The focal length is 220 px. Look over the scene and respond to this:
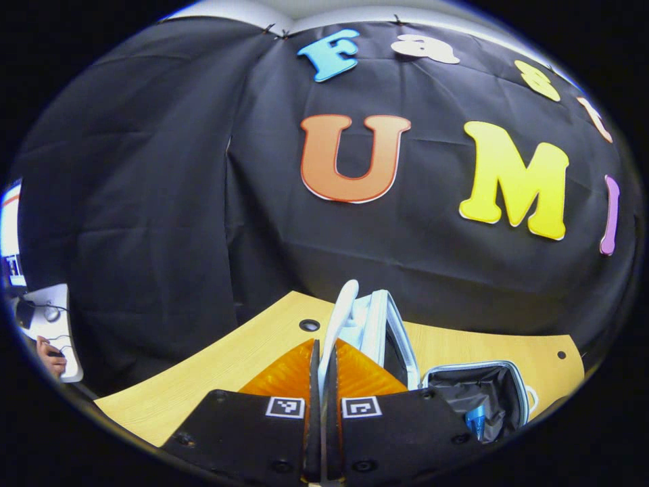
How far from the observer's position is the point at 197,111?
1.668 feet

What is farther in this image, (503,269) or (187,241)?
(187,241)

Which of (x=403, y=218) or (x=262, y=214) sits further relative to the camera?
(x=262, y=214)

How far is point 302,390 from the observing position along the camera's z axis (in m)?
0.074

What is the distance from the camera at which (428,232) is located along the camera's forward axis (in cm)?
48.3

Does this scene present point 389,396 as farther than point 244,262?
No

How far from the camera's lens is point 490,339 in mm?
419

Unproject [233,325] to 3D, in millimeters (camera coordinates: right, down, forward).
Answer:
(-381, 386, 786)

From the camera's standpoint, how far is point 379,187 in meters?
0.518

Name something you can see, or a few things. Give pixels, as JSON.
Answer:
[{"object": "blue skin care bottle", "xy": [476, 419]}, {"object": "suitcase lid", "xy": [379, 325]}]

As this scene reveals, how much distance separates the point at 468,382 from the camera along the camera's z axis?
278mm

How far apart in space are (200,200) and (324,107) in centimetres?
52.7

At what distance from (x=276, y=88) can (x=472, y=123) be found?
2.124 feet

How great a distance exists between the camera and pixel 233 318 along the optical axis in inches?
30.81

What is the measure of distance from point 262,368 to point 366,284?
36.8cm

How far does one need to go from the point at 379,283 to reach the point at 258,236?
427mm

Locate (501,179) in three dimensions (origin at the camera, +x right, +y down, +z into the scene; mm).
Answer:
(428, -180, 374)

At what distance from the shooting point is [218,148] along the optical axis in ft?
2.009
